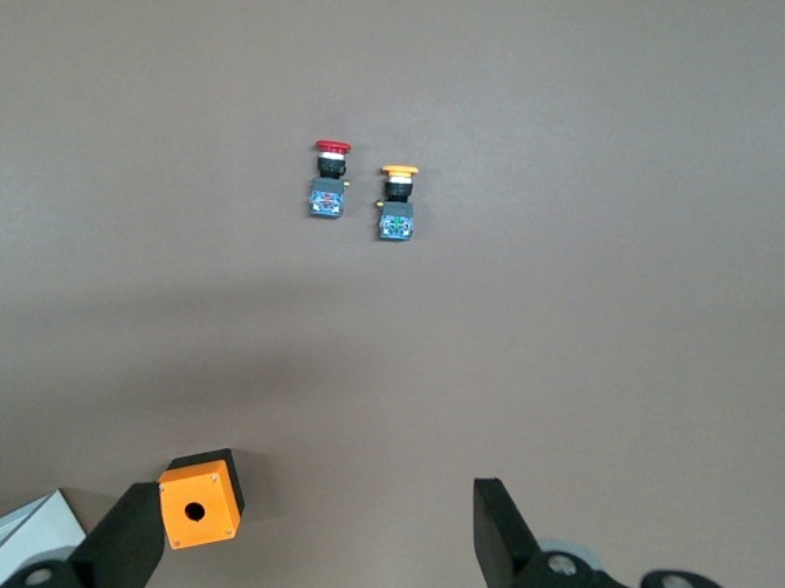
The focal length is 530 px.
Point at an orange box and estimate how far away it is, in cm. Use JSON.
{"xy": [202, 496], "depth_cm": 56.6}
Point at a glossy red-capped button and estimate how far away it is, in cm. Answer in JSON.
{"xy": [326, 144], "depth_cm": 54.5}
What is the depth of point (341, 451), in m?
0.62
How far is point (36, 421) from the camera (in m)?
0.61
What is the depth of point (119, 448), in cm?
62.0
